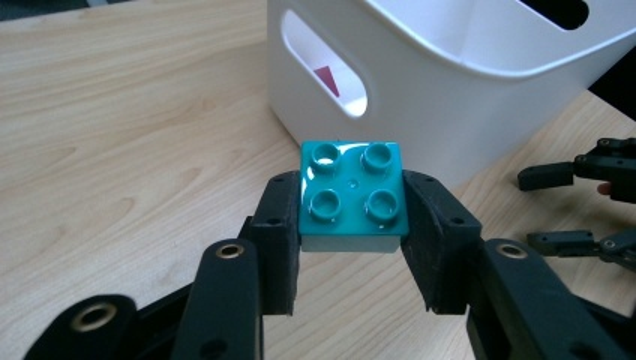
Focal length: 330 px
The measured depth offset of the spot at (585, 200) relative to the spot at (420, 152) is 135 millimetres.
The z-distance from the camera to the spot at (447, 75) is 127 millimetres.
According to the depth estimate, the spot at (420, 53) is 127 millimetres from the camera.
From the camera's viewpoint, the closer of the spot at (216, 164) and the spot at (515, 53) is the spot at (216, 164).
